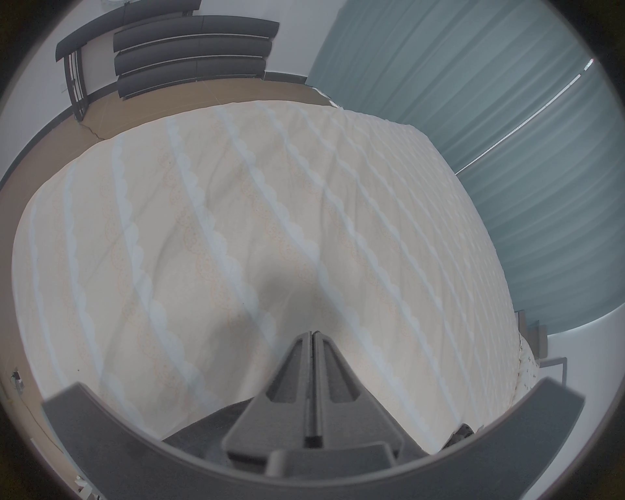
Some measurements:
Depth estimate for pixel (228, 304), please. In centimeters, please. 13.1 centimeters.
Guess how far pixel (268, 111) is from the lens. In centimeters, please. 23.3 centimeters.
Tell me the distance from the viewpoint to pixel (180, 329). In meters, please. 0.107 meters.
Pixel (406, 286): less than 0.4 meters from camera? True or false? True.
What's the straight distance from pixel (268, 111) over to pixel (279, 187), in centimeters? 17.2 centimeters.
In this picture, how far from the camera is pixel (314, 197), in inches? 8.2 inches.
